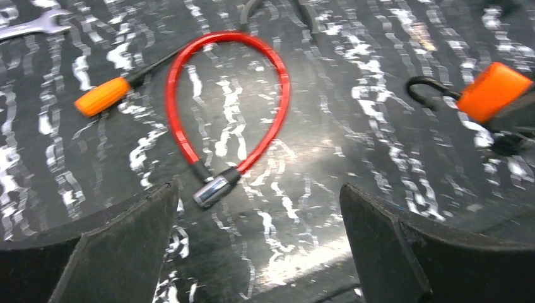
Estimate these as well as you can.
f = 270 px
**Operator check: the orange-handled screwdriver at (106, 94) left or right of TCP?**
Left

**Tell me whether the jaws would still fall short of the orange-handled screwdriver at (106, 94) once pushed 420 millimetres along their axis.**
No

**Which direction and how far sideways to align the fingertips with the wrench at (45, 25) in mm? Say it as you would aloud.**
Left by three hundred millimetres

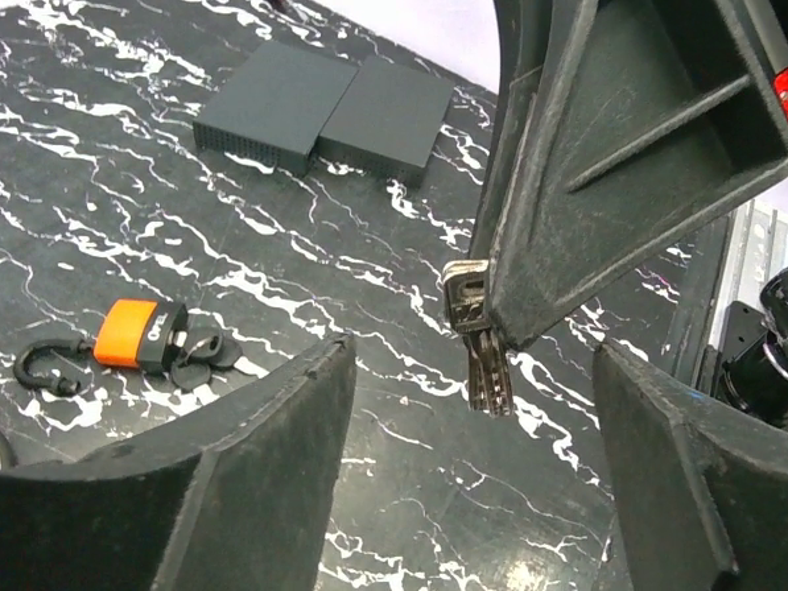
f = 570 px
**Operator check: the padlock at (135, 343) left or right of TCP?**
Left

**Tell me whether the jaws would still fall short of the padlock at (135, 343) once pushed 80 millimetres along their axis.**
Yes

